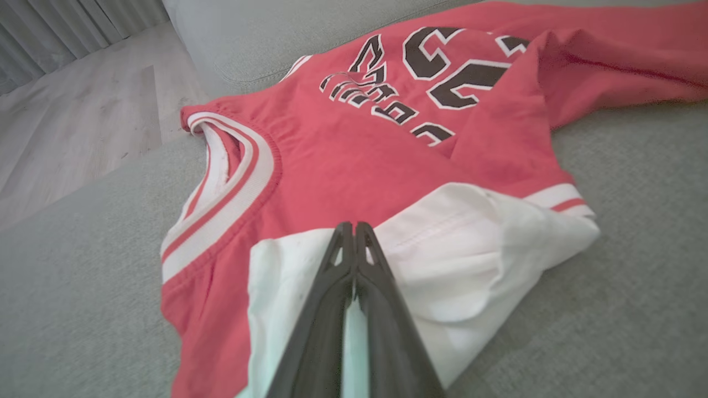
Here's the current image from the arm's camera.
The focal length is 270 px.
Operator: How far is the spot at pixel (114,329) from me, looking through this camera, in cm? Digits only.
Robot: 12.6
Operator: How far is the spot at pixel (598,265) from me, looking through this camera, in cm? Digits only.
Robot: 10.1
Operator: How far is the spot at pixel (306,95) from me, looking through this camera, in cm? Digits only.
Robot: 22.1
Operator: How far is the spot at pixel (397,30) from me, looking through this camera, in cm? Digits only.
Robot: 21.7
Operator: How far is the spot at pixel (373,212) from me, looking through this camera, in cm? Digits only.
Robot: 12.5
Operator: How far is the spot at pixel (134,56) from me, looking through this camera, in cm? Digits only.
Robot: 191.4
